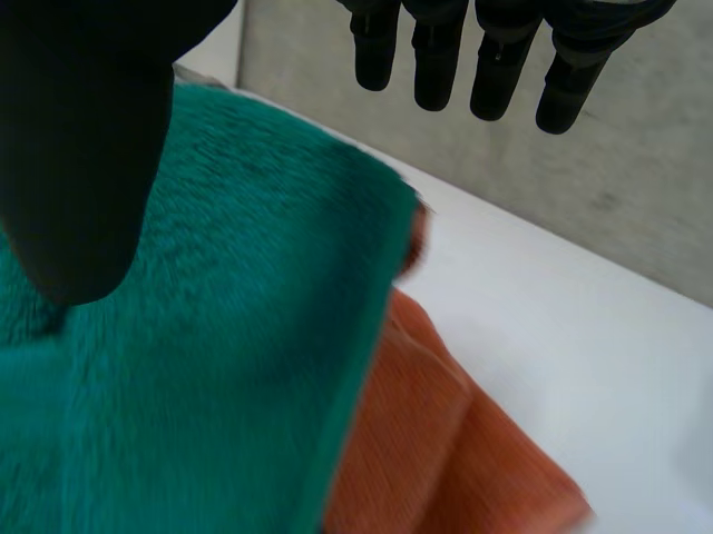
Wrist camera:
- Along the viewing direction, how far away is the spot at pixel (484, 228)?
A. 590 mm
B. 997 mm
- A.
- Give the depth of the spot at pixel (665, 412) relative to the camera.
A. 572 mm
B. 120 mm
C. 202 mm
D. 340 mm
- D.
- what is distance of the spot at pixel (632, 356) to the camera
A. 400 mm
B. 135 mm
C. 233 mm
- A.
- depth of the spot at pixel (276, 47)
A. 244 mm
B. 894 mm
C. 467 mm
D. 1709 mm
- B.
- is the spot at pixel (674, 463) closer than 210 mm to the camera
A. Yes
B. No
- B.
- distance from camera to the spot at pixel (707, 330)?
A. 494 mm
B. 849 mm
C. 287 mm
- A.
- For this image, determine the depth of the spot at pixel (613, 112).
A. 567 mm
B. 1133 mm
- A.
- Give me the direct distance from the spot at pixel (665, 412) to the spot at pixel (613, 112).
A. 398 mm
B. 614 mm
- A.
